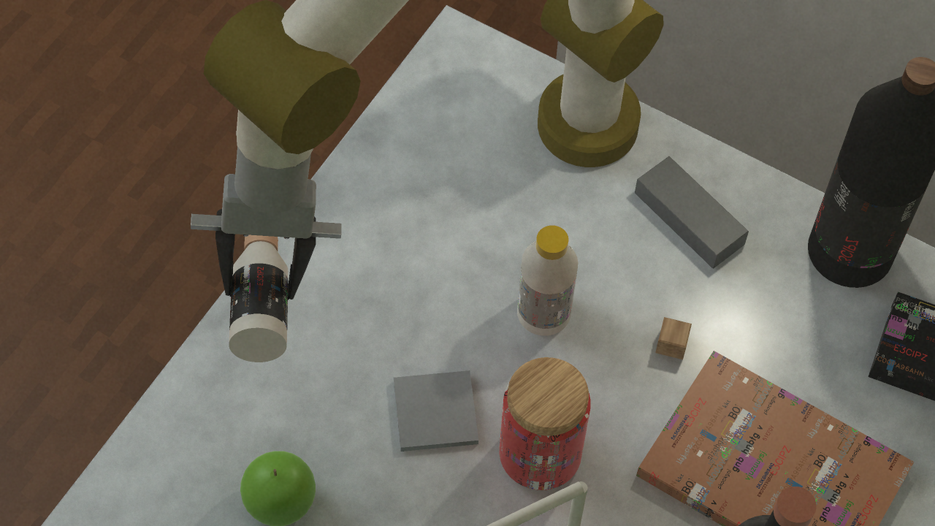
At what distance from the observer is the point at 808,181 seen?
2450mm

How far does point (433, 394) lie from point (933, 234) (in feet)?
3.05

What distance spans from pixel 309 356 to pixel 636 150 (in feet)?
1.36

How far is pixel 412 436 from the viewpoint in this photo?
172.4 cm

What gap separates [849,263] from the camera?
178.7cm

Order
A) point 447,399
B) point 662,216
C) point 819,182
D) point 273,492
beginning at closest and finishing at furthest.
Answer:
point 273,492, point 447,399, point 662,216, point 819,182

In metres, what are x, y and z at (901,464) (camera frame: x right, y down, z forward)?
(0.411, 0.191, 1.709)

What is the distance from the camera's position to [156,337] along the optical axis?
8.166ft

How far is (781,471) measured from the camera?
1702 mm

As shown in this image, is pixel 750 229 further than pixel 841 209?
Yes

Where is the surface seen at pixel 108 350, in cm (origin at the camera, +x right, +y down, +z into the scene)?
(-49.4, 12.0, 247.8)

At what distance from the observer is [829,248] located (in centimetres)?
178.9

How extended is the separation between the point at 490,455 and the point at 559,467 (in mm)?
89

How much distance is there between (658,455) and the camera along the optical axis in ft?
5.60

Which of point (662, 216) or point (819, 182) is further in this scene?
point (819, 182)

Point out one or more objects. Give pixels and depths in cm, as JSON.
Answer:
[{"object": "block", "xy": [691, 212], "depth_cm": 183.4}, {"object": "cube", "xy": [673, 338], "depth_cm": 176.1}]

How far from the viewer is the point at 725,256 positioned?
6.006 feet

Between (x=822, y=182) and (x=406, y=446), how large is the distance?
0.94 metres
